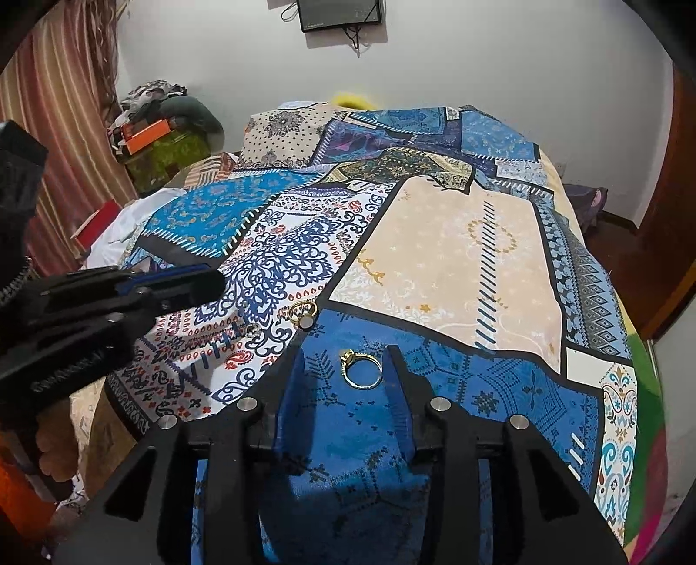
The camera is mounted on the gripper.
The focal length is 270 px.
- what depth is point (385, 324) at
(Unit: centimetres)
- 14.8 centimetres
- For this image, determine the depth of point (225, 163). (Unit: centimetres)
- 93.1 centimetres
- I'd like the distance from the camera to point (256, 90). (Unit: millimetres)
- 1196 millimetres
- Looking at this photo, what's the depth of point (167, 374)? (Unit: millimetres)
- 131 millimetres
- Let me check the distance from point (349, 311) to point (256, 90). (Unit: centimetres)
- 162.8 centimetres
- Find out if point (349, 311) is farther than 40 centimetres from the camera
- nope
